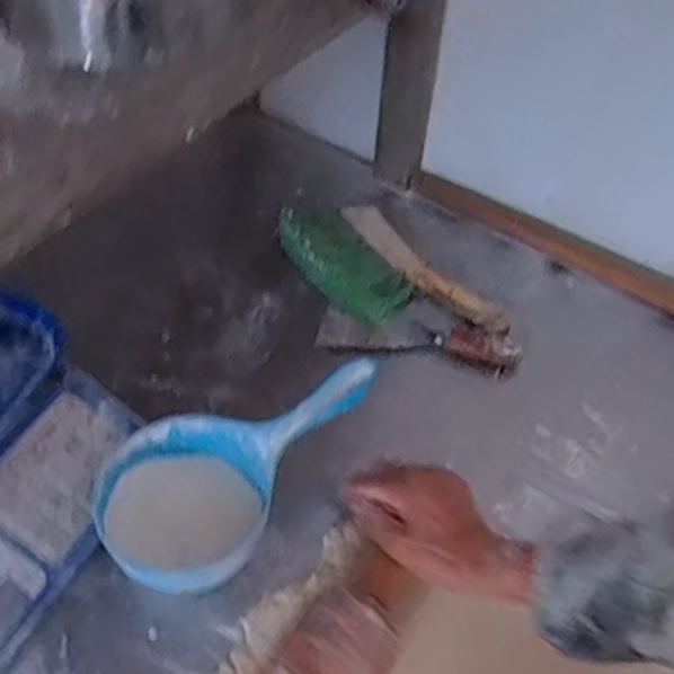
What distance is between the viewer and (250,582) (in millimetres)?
577

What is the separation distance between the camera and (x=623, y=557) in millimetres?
446

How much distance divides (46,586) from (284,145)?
0.579 meters

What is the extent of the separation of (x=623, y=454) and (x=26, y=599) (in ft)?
1.741

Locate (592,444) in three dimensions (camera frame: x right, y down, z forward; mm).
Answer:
(243, 102, 682)

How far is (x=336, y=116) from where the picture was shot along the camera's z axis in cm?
87.1

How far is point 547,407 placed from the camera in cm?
69.6

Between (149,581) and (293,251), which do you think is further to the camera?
(293,251)

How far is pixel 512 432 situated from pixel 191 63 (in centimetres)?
43.4

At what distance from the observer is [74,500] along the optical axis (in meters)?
0.574

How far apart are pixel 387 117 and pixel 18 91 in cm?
50.5

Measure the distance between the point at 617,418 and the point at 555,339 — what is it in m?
0.097

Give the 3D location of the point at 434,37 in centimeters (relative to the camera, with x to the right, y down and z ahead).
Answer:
(10.1, -30.9, 74.2)

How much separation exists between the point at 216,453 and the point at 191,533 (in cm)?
6.9

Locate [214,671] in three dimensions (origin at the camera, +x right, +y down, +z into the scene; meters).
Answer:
(-0.090, 0.246, 0.528)

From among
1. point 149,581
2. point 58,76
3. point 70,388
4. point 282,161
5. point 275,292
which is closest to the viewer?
point 58,76

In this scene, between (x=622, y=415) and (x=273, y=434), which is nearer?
(x=273, y=434)

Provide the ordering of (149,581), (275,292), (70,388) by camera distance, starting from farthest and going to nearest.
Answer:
(275,292) → (70,388) → (149,581)

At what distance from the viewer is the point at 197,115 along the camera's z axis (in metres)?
0.497

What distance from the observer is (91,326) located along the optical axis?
2.288 feet

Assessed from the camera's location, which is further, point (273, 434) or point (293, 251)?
point (293, 251)

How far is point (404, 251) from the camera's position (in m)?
0.795

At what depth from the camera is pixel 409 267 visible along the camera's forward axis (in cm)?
77.9
